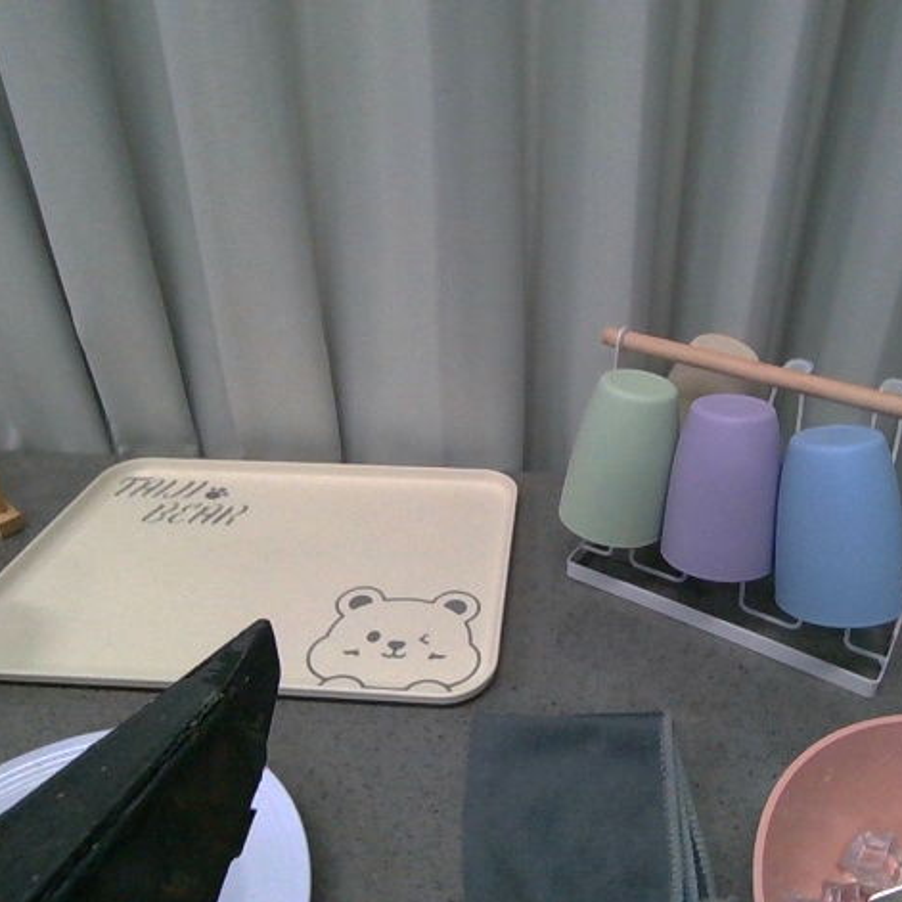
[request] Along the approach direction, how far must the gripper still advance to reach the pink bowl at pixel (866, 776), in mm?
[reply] Still 157 mm.
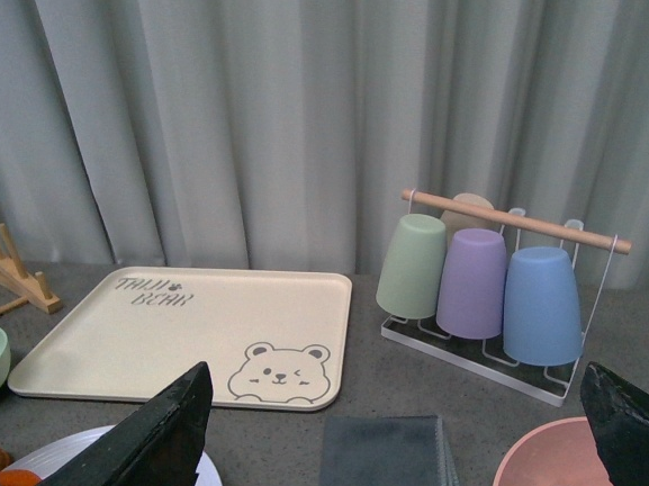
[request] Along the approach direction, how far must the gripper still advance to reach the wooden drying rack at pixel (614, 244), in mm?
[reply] Still 314 mm.
